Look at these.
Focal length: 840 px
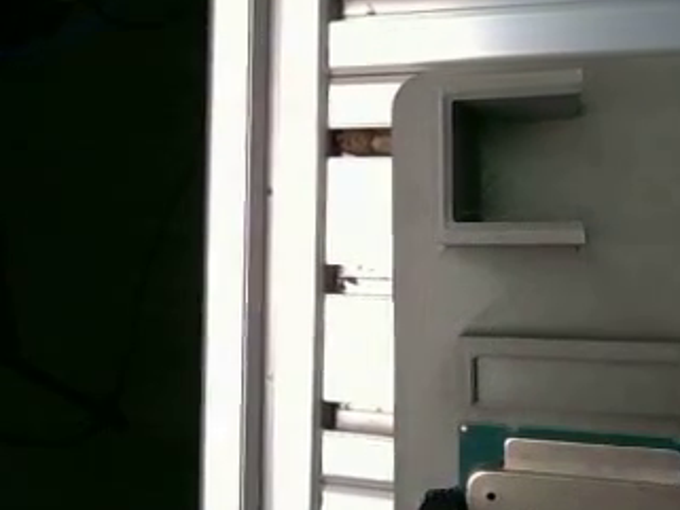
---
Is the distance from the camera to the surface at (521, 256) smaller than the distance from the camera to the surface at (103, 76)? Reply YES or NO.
YES
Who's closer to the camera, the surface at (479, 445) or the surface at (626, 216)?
the surface at (479, 445)
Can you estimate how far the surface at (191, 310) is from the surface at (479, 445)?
around 91.9 centimeters
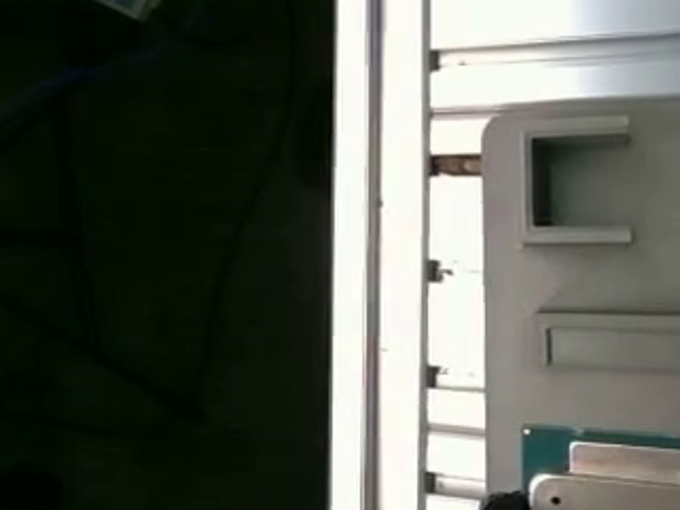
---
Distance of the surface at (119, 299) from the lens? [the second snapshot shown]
around 117.7 centimeters
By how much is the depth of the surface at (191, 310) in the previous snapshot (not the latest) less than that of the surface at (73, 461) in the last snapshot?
16.1 centimeters
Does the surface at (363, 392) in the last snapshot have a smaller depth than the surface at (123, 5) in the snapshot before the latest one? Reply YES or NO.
YES
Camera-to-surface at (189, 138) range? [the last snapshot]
around 113.8 centimeters
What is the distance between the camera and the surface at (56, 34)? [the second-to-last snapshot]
around 108.3 centimeters
